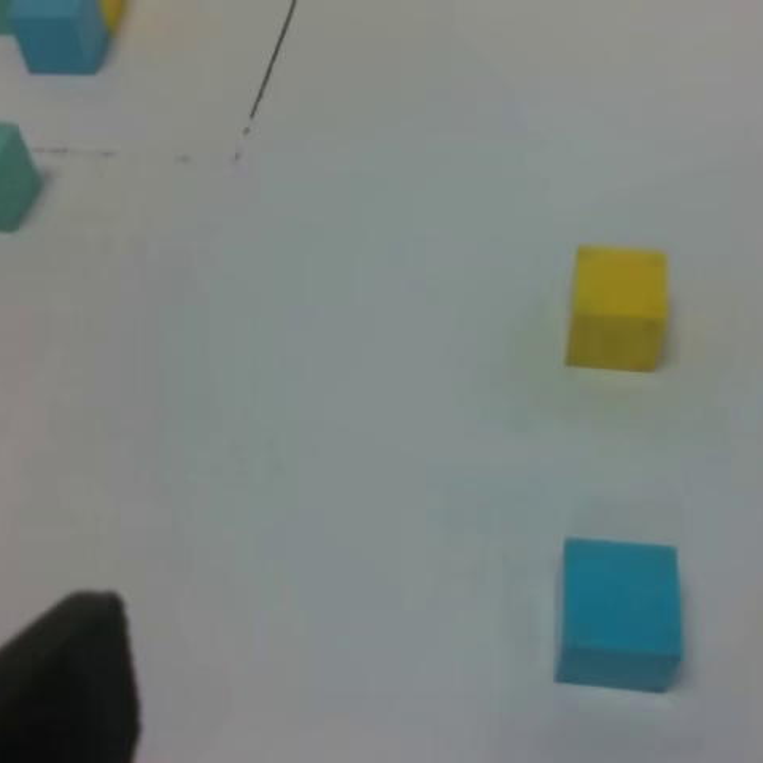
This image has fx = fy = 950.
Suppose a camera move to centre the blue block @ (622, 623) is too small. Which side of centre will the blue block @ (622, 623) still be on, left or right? Right.
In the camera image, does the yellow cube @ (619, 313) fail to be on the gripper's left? Yes.
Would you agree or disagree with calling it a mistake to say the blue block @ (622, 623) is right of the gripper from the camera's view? Disagree.
